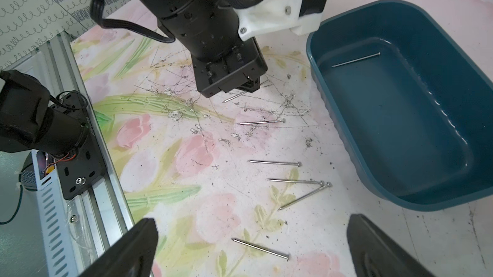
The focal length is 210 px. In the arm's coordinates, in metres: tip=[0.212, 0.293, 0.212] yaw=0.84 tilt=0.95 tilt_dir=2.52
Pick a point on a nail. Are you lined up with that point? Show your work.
Nail: at (270, 251)
Spot straight below the gripper: (274, 226)
Gap right in the picture ≈ -0.006 m
Gap up in the picture ≈ -0.026 m
Picture right, in the arm's axes = (cos(yaw), sin(yaw)) = (cos(0.84), sin(0.84)) = (0.667, 0.745)
Picture up, in the arm's axes = (-sin(yaw), cos(yaw)) = (-0.745, 0.667)
Move = gap right · picture right + gap up · picture up = -0.006 · (0.667, 0.745) + (-0.026) · (-0.745, 0.667) = (0.015, -0.022) m
New position = tip + move = (0.212, 0.293) + (0.015, -0.022) = (0.227, 0.271) m
Distance to move = √(0.015² + (-0.022)²) = 0.027 m
Lined up (within 0.02 m)? 0.027 ≥ 0.02, so no
